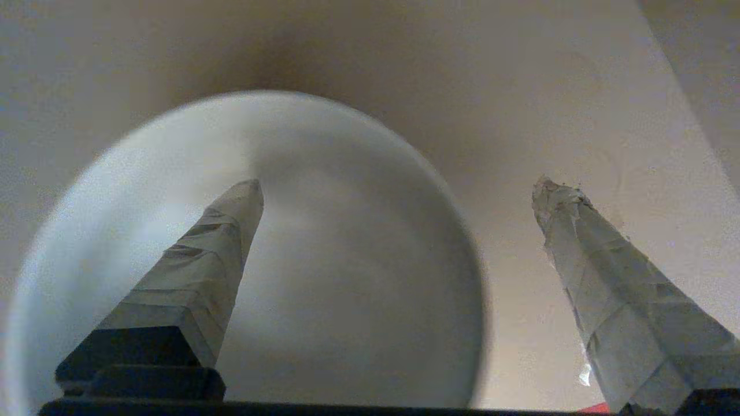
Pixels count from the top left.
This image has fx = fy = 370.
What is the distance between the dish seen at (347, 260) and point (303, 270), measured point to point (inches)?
0.8 in
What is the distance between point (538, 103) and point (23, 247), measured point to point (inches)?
9.7 in
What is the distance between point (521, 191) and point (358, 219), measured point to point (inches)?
3.0 in
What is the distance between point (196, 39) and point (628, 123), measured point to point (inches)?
8.3 in
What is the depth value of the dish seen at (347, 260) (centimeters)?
16.4 cm
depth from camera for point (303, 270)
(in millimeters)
162 mm
